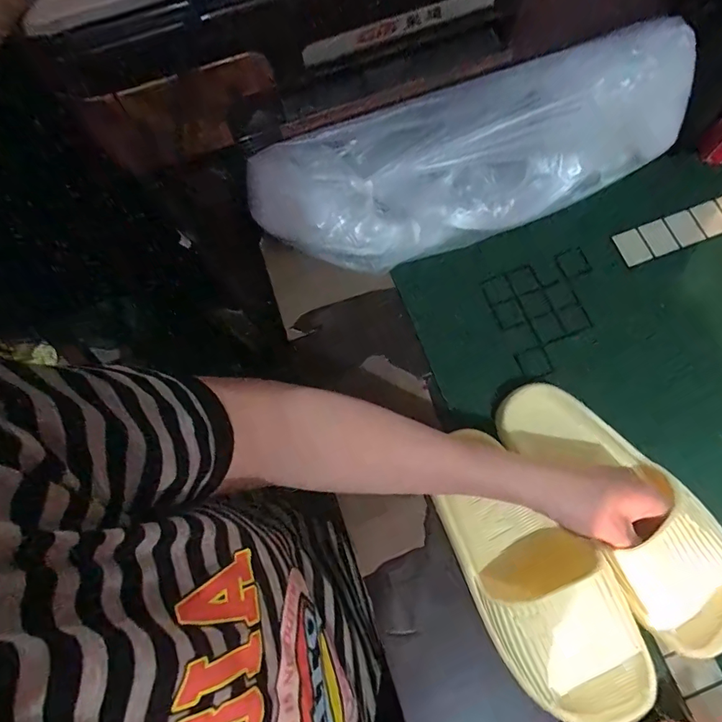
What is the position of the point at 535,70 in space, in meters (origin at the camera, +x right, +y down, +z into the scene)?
(0.158, -0.262, 0.411)

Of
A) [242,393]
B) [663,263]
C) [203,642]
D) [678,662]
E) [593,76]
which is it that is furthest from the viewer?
[663,263]

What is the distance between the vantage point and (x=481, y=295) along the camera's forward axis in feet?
1.60

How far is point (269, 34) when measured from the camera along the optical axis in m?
0.32

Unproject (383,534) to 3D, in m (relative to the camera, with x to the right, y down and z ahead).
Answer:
(0.021, 0.158, 0.413)

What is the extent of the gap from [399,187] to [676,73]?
0.28 m

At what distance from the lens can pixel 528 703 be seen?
365 millimetres

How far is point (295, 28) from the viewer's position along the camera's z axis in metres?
0.32

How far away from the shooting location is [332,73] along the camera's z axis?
0.35 meters

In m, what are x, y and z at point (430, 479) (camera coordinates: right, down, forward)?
(0.056, 0.094, 0.356)

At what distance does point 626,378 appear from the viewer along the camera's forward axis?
45.8 cm

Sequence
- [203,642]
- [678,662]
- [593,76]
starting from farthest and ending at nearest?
[593,76] → [678,662] → [203,642]

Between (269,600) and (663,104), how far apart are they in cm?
53.9

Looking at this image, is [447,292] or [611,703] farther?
[447,292]

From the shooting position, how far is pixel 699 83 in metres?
0.45

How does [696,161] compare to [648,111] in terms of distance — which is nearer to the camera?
[648,111]

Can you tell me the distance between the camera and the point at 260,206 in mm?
460

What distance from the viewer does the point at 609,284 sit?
477mm

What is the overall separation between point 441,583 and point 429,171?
1.267 feet

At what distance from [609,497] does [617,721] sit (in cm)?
17.5

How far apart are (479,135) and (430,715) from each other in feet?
1.70

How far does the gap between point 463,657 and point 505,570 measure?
8.2 centimetres

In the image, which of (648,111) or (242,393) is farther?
(648,111)
